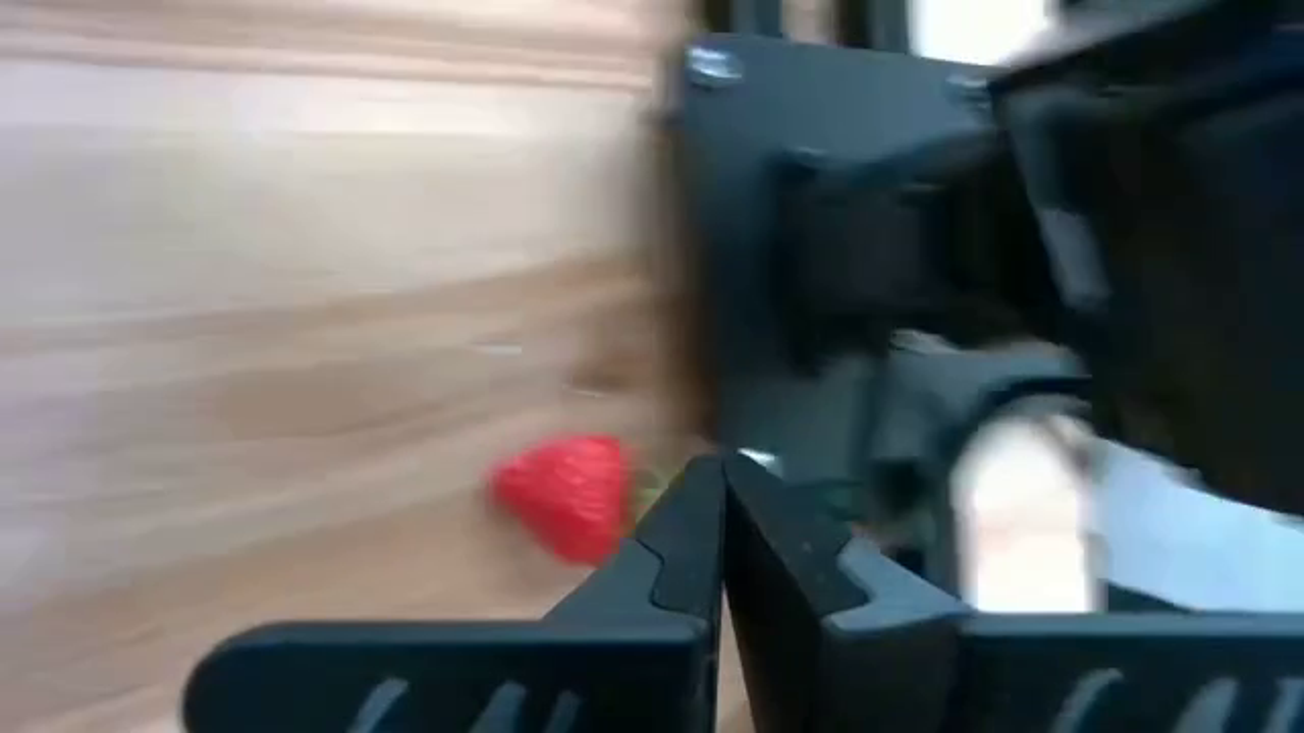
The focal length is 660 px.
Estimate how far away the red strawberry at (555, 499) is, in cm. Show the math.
Physical size ≈ 3.3 cm
Opposite edges: (498, 499), (626, 499)
Apparent size = 626 - 498 = 128 px
Distance = focal length * physical size / apparent size = 660 * 3.3 / 128 = 17.0 cm
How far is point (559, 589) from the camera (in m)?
0.183
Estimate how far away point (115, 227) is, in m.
0.134
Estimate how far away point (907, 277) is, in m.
0.144
